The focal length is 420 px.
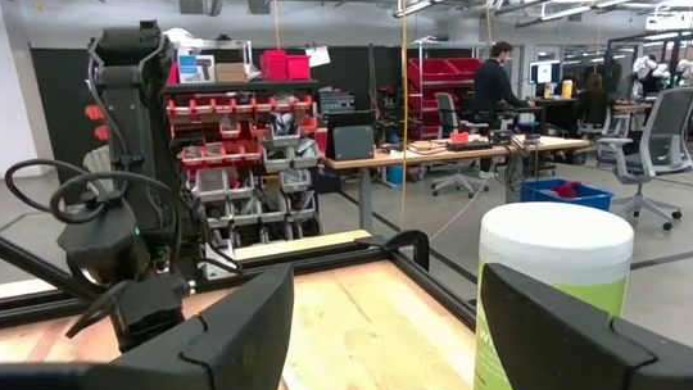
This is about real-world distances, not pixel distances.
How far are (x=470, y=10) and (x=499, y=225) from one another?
5.816m

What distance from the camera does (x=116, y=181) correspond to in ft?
1.409

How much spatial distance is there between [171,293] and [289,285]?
30.6 cm

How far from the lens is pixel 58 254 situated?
9.750 ft

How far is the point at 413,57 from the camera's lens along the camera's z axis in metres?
5.229

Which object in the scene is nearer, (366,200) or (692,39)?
(366,200)

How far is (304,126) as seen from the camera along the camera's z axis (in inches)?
92.40

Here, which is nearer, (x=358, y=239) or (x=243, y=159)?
(x=358, y=239)

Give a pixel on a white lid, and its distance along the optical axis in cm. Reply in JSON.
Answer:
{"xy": [558, 228], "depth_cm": 29.7}

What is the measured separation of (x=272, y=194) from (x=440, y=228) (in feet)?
5.130

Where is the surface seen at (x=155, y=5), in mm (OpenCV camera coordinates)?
(-2261, -2242, 4949)

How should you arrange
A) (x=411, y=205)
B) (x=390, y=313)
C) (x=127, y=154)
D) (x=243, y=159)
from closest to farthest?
(x=127, y=154) → (x=390, y=313) → (x=243, y=159) → (x=411, y=205)

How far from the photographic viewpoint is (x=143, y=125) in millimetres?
476

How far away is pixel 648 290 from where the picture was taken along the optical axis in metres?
2.261

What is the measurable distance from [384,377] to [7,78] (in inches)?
229.53

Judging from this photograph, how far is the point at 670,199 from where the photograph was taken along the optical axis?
388.0 centimetres

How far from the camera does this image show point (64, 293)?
2.124 feet

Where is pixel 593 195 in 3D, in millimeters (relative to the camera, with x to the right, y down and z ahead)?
(1721, 6, 2862)
